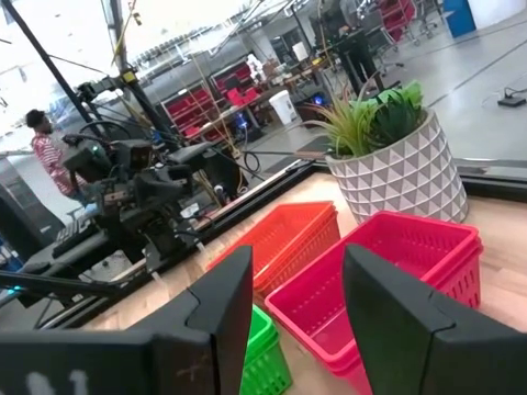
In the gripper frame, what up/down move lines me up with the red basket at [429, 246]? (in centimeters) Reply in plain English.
The up/down offset of the red basket at [429, 246] from the tool axis, in the tool frame, is 9.7 centimeters down.

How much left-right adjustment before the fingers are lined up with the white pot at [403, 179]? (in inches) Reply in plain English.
Compared with the fingertips, the white pot at [403, 179] sits off to the side by 5.5 inches right.

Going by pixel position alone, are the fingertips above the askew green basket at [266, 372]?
Yes.

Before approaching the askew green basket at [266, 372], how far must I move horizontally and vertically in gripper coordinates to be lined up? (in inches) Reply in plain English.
In gripper coordinates, pointing the fingers straight at the askew green basket at [266, 372] calls for a shift of 0.3 inches left and 7.3 inches down.

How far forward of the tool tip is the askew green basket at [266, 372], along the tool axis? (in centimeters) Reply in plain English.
Moving straight along its axis, the tool tip reaches the level of the askew green basket at [266, 372] after 13.2 centimeters.

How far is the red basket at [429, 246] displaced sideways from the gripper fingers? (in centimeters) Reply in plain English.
Compared with the fingertips, the red basket at [429, 246] sits off to the side by 14.2 centimeters right.

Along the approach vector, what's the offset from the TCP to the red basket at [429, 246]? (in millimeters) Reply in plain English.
Moving straight along its axis, the tool tip reaches the level of the red basket at [429, 246] after 190 millimeters.

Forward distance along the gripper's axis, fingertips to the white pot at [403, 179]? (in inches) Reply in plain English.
Ignoring sideways offset, the white pot at [403, 179] is ahead of the fingertips along the approach axis by 10.6 inches.

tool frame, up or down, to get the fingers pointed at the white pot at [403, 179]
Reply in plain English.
In the gripper's own frame, pointing straight at the white pot at [403, 179] requires the gripper to move down.

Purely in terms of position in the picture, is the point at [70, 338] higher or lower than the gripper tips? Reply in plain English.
In the picture, the point at [70, 338] appears lower than the gripper tips.

